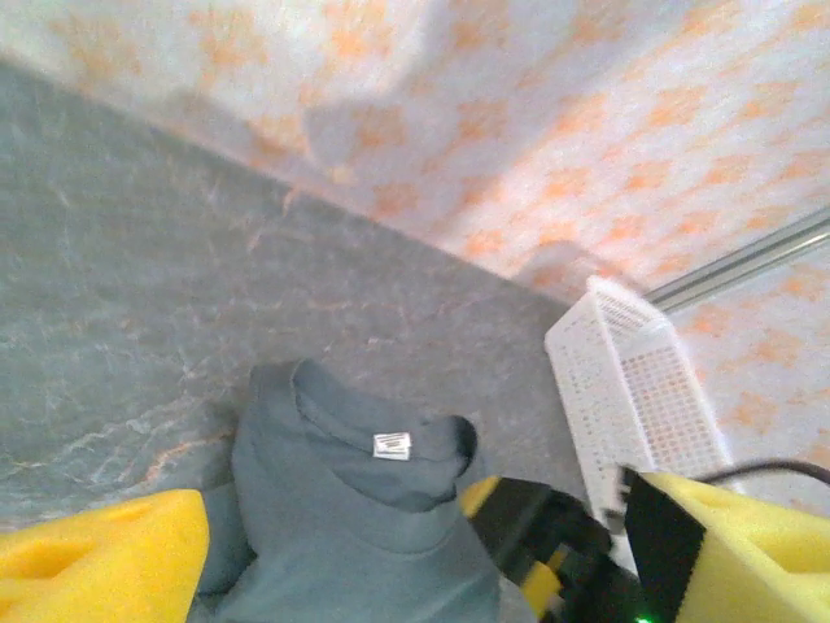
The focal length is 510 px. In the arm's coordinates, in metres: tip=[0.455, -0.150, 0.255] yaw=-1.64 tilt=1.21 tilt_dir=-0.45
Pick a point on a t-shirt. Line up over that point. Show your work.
T-shirt: at (350, 521)
Going straight down, the gripper lands at: (61, 599)
Gap right in the picture ≈ 0.135 m
Gap up in the picture ≈ 0.048 m
Picture right, in the arm's axes = (cos(yaw), sin(yaw)) = (cos(-1.64), sin(-1.64)) = (-0.069, -0.998)
Picture up, in the arm's axes = (-sin(yaw), cos(yaw)) = (0.998, -0.069)
Move = gap right × picture right + gap up × picture up = 0.135 × (-0.069, -0.998) + 0.048 × (0.998, -0.069) = (0.039, -0.138) m
Target = tip + move = (0.455, -0.150) + (0.039, -0.138) = (0.494, -0.288) m
Length of the move = √(0.039² + (-0.138)²) = 0.143 m
Lined up before the move (within 0.02 m)? 0.143 ≥ 0.02, so no
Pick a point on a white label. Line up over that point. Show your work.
White label: at (391, 444)
Going straight down, the gripper lands at: (61, 599)
Gap right in the picture ≈ 0.161 m
Gap up in the picture ≈ 0.102 m
Picture right, in the arm's axes = (cos(yaw), sin(yaw)) = (cos(-1.64), sin(-1.64)) = (-0.069, -0.998)
Picture up, in the arm's axes = (-sin(yaw), cos(yaw)) = (0.998, -0.069)
Move = gap right × picture right + gap up × picture up = 0.161 × (-0.069, -0.998) + 0.102 × (0.998, -0.069) = (0.091, -0.168) m
Target = tip + move = (0.455, -0.150) + (0.091, -0.168) = (0.546, -0.318) m
Length of the move = √(0.091² + (-0.168)²) = 0.191 m
Lined up before the move (within 0.02 m)? 0.191 ≥ 0.02, so no
